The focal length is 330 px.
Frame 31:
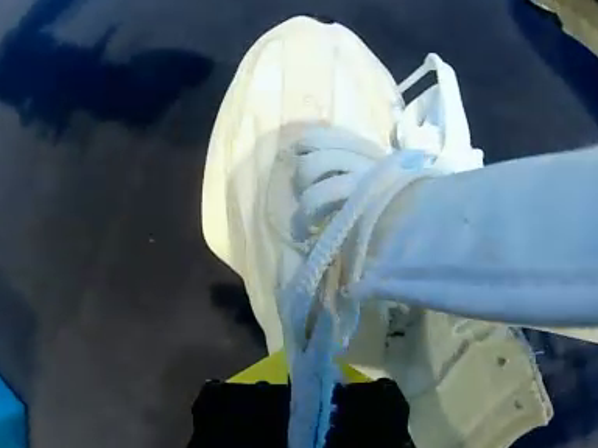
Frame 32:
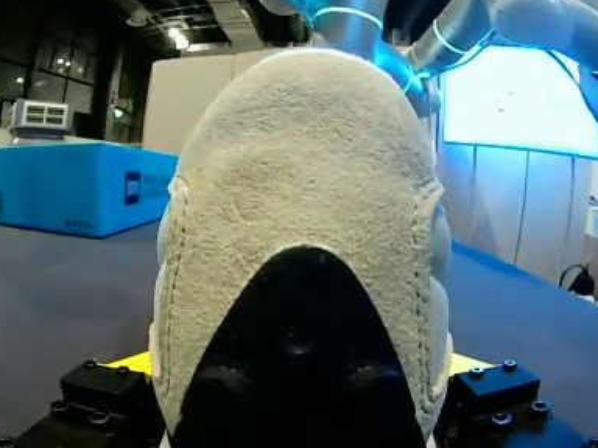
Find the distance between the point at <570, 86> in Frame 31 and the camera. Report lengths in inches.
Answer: About 8.2 inches.
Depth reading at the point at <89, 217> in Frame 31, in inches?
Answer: About 9.9 inches.
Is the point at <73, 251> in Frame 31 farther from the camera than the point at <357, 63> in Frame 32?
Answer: Yes.
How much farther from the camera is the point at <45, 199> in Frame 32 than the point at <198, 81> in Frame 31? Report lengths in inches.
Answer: 6.4 inches.
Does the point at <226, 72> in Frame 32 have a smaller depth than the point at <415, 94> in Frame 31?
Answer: No.
